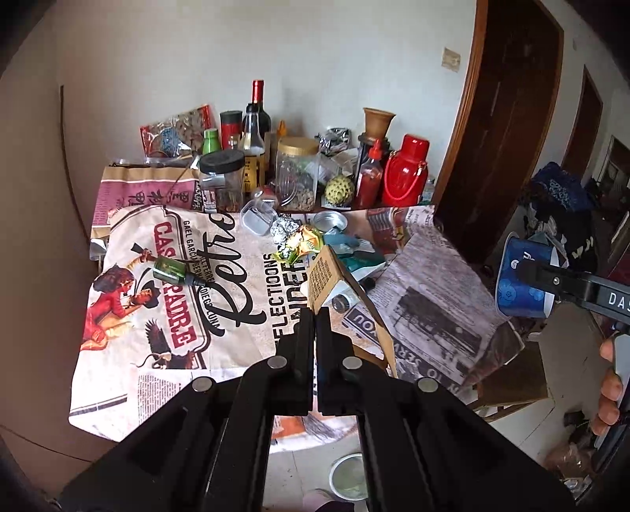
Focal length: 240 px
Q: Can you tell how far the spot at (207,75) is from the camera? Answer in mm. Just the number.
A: 507
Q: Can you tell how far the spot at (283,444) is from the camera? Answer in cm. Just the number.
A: 20.7
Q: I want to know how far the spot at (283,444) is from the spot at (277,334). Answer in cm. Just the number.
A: 14.9
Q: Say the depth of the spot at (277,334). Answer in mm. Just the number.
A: 314
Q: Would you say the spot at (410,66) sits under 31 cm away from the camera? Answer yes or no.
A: no
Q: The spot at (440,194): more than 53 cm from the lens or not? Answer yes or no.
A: yes
